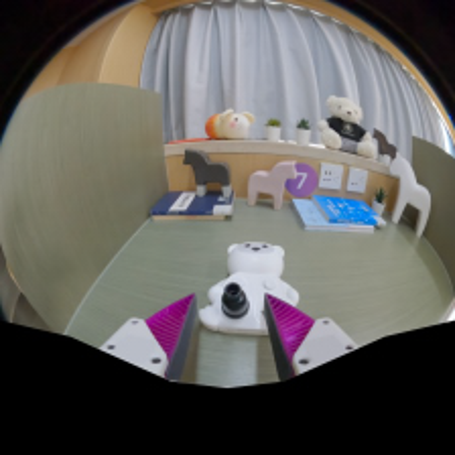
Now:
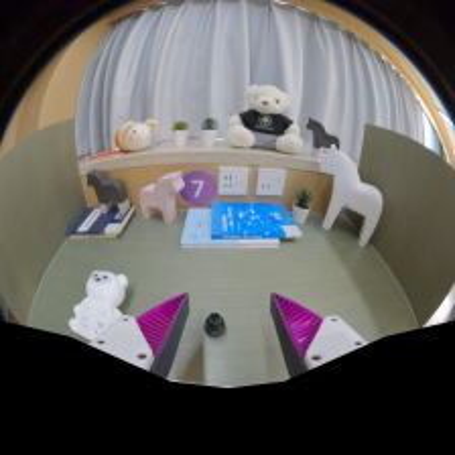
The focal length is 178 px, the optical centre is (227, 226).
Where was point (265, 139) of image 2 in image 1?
[348, 143]
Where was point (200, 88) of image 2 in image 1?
[272, 92]
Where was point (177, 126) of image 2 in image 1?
[271, 123]
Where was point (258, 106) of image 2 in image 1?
[343, 115]
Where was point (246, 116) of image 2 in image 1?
[333, 122]
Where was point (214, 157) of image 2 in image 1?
[317, 153]
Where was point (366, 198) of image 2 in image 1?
[421, 196]
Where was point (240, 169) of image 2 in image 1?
[337, 166]
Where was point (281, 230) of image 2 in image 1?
[373, 219]
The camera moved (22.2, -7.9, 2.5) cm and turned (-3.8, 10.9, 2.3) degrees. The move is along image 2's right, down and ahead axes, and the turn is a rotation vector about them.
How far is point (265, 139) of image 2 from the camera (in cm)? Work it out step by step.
In image 1: (348, 143)
Lens distortion: too large to triangulate
Depth ≈ 52.5 cm
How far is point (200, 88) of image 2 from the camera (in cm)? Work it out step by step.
In image 1: (272, 92)
Lens distortion: too large to triangulate
Depth ≈ 71.2 cm
